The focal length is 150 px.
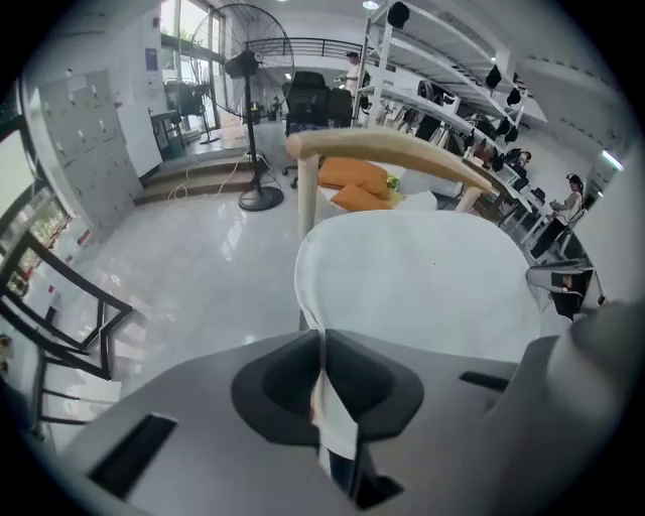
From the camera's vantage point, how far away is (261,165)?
192.4 centimetres

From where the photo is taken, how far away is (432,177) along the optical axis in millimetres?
2279

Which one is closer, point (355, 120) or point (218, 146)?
point (355, 120)

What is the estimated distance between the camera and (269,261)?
1041 millimetres

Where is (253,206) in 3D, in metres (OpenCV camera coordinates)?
(-0.659, -0.453, 1.395)

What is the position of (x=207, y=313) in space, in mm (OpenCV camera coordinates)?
(-679, 368, 757)

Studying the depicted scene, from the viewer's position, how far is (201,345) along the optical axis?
2.097ft

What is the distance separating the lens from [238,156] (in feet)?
6.11

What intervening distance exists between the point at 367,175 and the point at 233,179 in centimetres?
152.5

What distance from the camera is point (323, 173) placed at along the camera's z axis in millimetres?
1163

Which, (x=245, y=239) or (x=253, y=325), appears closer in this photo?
(x=253, y=325)

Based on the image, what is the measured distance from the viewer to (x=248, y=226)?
1.25 m

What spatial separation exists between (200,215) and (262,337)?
1.39 m

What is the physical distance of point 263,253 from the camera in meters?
1.08

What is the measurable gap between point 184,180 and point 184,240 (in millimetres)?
1295

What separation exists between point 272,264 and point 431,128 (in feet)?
14.01

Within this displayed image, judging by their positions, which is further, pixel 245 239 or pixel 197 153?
pixel 197 153
